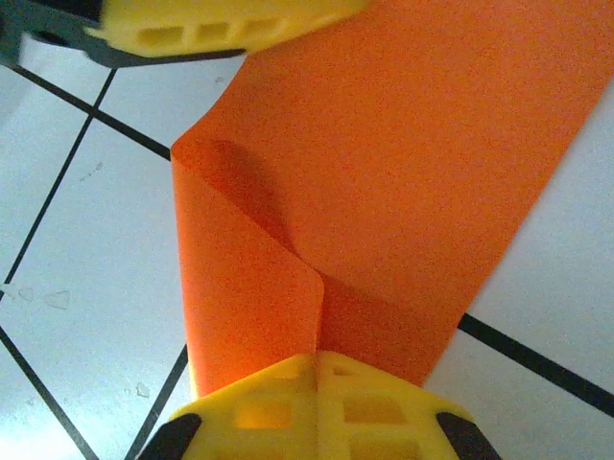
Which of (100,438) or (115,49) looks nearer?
(115,49)

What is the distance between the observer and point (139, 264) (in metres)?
0.13

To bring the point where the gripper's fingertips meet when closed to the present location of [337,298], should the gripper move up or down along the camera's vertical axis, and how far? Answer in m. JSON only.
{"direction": "up", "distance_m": 0.018}

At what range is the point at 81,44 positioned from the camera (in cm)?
8.1

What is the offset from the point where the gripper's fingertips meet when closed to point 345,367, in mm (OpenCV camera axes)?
(6, -6, -12)

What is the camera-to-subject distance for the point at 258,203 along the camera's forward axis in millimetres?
112

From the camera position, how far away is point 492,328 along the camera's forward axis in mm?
83

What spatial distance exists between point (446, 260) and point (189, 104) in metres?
0.10

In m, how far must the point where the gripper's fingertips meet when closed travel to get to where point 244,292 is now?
0.03

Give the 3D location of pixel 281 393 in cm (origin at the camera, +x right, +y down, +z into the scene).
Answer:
(-0.5, 3.0, 7.0)

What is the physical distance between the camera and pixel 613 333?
74 millimetres

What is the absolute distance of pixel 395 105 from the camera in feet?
0.33

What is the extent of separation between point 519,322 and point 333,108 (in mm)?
71

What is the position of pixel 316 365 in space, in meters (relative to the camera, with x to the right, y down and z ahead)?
(0.002, 0.028, 0.081)

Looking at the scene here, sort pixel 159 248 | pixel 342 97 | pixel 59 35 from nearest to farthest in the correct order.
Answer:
pixel 59 35 < pixel 342 97 < pixel 159 248

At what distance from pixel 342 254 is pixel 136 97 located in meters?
0.11

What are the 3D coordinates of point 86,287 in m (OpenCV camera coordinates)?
(-0.082, 0.020, 0.141)

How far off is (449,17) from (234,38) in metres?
0.06

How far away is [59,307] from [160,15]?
0.395 feet

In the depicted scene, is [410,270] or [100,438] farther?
[100,438]

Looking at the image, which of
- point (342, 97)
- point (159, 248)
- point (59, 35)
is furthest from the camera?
point (159, 248)

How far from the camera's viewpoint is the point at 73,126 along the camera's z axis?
0.16 m

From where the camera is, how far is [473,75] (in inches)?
3.65

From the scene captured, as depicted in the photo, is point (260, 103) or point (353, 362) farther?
point (260, 103)

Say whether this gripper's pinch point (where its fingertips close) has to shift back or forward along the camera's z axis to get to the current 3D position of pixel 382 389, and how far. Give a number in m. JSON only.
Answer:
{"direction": "back", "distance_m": 0.023}

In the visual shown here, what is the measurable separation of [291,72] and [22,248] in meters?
0.14

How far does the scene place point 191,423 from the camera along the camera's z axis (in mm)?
61
